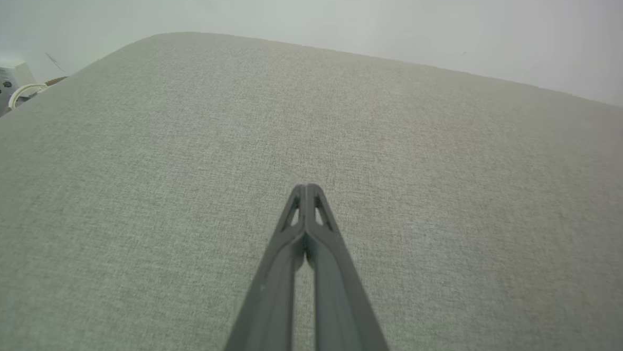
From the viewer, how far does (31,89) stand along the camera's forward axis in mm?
603

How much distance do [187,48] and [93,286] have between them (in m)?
0.294

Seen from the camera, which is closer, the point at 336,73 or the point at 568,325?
the point at 568,325

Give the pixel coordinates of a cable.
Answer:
[22,89]

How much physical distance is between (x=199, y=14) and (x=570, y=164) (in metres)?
0.639

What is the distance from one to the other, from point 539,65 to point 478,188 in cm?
56.1

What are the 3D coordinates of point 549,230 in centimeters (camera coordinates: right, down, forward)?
(16.5, 3.8, 17.5)

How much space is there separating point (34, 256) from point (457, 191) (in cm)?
26.6

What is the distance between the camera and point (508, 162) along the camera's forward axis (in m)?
0.220

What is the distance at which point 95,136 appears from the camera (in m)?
0.184

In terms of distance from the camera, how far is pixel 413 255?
151 millimetres

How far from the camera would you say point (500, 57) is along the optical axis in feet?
1.788

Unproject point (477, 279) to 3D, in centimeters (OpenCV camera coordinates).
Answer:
(9.6, 6.1, 14.6)

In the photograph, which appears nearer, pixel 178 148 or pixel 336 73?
pixel 178 148

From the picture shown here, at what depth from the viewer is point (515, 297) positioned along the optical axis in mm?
143

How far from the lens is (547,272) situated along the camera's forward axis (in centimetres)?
15.4

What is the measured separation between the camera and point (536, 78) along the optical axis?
56.3 centimetres

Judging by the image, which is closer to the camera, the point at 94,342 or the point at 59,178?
the point at 94,342
